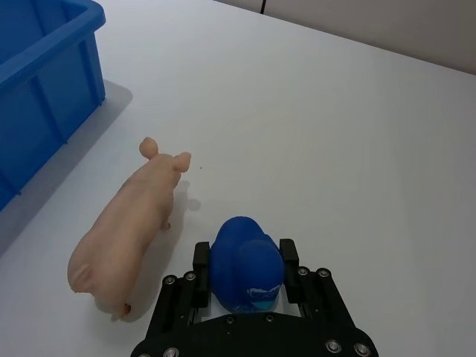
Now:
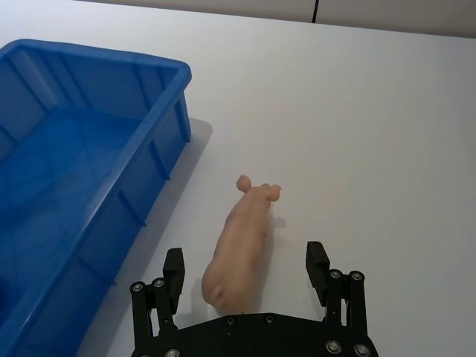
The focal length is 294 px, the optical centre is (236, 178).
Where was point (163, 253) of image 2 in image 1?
[38, 228]
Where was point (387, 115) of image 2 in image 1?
[322, 109]
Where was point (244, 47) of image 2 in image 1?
[184, 22]
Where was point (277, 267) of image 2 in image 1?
[182, 253]
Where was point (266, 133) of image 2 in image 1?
[194, 109]
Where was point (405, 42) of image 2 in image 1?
[346, 45]
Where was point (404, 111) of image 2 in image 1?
[339, 107]
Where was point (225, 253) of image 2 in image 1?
[105, 225]
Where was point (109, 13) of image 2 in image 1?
out of view
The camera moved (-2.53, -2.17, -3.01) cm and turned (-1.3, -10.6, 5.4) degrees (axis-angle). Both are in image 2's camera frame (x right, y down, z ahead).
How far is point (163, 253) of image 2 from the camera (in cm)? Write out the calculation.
Same point in image 1: (38, 228)
Lens distortion: small
With the camera's turn undone = (38, 228) rotated by (1.3, 10.6, -5.4) degrees = (114, 231)
Disparity in x = 114 − 163 = -49 px
Pixels from centre = 114 − 236 = -122 px
Depth = (focal length × move right − pixels from centre × move ahead) ÷ disparity = (294 × (-2.53) − (-122) × (-3.01)) ÷ (-49) = (-743.82 − 367.22) ÷ (-49) = -1111.04 ÷ (-49) = 22.7 cm
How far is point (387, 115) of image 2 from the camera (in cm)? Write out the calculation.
Same point in image 1: (322, 109)
Lens distortion: small
With the camera's turn undone = (322, 109) rotated by (1.3, 10.6, -5.4) degrees = (378, 85)
Disparity in y = 85 − 115 = -30 px
Pixels from centre = 85 − 178 = -93 px
Depth = (focal length × move down − pixels from centre × move ahead) ÷ disparity = (294 × (-2.17) − (-93) × (-3.01)) ÷ (-30) = (-637.98 − 279.93) ÷ (-30) = -917.91 ÷ (-30) = 30.6 cm
